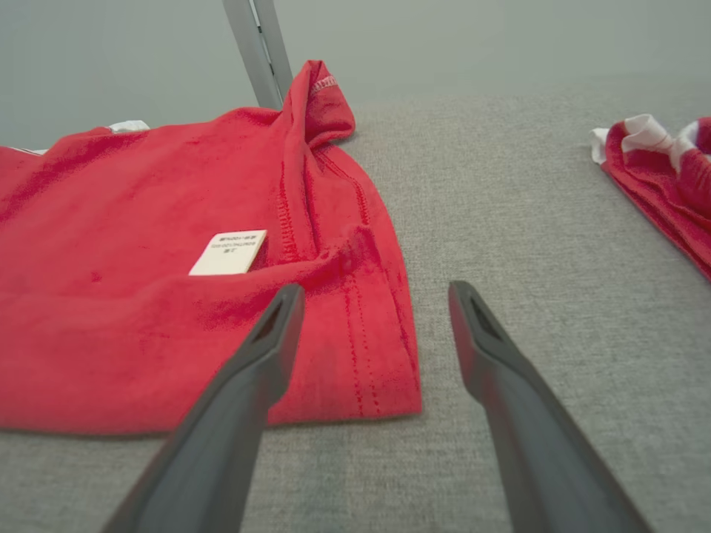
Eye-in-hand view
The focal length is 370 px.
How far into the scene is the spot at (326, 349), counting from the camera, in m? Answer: 0.125 m
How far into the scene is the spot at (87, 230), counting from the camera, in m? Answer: 0.207 m
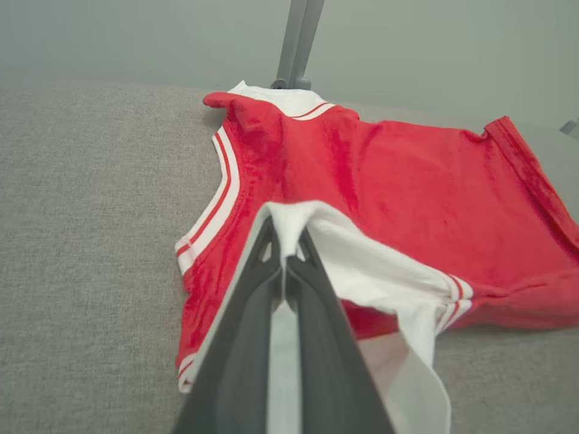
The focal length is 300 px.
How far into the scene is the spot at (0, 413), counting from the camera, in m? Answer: 0.132 m
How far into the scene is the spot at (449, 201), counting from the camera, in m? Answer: 0.288 m
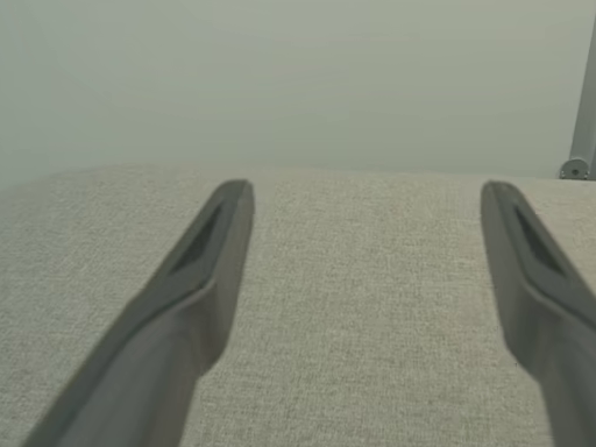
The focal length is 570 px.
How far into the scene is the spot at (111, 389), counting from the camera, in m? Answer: 0.068 m
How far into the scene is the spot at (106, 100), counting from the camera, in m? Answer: 0.770 m
